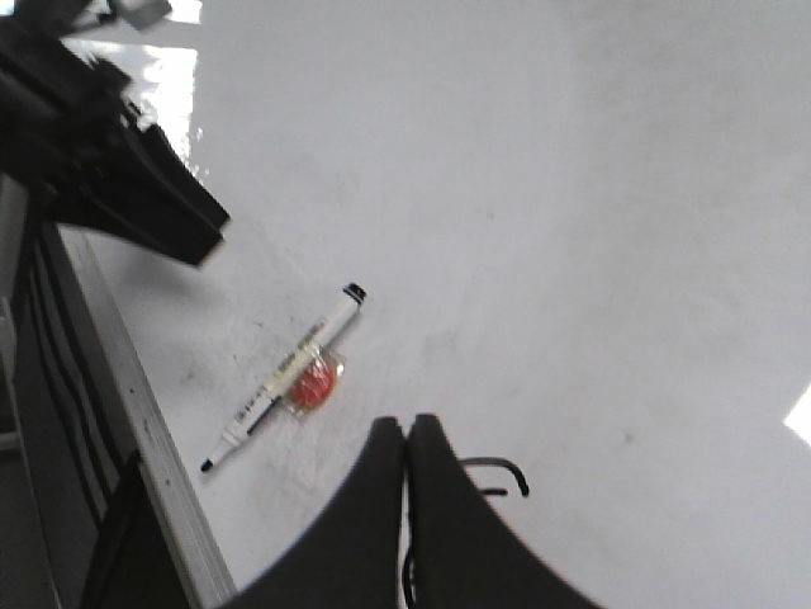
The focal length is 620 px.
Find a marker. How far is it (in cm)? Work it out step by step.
Location: (327, 329)
Endpoints: (203, 471), (361, 288)
Size in the image = sqrt((361 - 203)**2 + (471 - 288)**2) = 242 px
Physical size ~ 14.1 cm
Depth = focal length * physical size / size in the image = 620 * 14.1 / 242 = 36.1 cm
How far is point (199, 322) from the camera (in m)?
0.432
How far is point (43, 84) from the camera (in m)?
0.269
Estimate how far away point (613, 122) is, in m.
0.406
